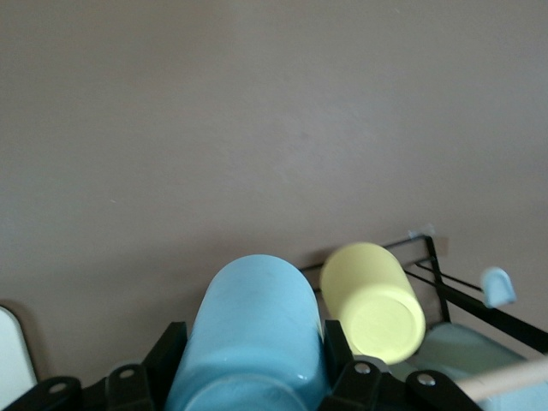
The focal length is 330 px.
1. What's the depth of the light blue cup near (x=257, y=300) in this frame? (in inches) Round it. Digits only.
6
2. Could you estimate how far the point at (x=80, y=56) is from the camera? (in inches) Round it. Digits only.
14
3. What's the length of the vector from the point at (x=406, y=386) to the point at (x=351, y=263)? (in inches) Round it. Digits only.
6
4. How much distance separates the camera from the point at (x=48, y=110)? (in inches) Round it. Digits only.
14
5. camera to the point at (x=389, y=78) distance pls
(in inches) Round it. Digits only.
15
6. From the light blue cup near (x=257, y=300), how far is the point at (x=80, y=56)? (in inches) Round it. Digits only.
14
